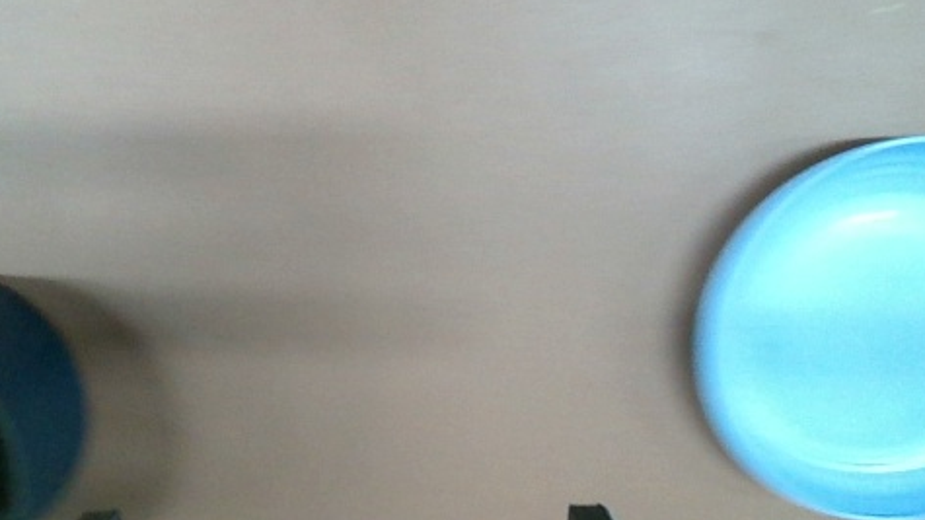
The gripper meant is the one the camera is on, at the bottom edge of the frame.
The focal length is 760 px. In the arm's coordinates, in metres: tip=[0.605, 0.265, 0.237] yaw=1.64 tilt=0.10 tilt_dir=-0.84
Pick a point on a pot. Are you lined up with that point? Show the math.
Pot: pixel (41, 398)
Spot straight below the gripper: (408, 277)
Offset right in the image: about -0.183 m
Offset up in the image: about -0.055 m
Image right, in the arm's axes = (cos(yaw), sin(yaw)) = (cos(1.64), sin(1.64)) = (-0.069, 0.998)
Image up, in the arm's axes = (-sin(yaw), cos(yaw)) = (-0.998, -0.069)
Move = offset right * image right + offset up * image up = -0.183 * (-0.069, 0.998) + (-0.055) * (-0.998, -0.069) = (0.068, -0.179) m
Goal = tip + move = (0.605, 0.265) + (0.068, -0.179) = (0.673, 0.086) m
Length of the move = sqrt(0.068^2 + (-0.179)^2) = 0.191 m
Lined up (within 0.02 m)? 0.191 >= 0.02, so no
